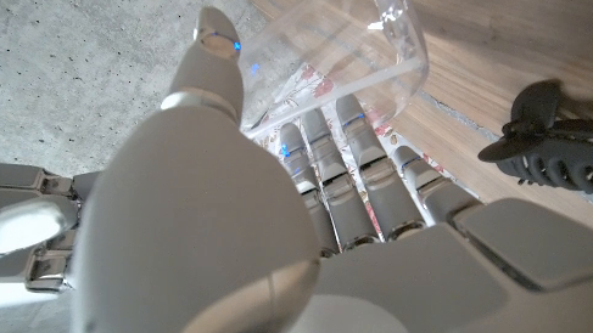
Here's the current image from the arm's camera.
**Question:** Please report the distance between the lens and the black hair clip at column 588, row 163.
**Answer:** About 11.6 cm

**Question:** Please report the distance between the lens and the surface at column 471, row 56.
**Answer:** About 17.6 cm

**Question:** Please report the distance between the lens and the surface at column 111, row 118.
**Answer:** About 74.8 cm

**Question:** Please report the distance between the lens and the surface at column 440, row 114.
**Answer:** About 30.1 cm

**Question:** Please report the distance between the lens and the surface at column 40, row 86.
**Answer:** About 64.1 cm

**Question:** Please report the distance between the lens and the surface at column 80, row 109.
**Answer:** About 70.3 cm

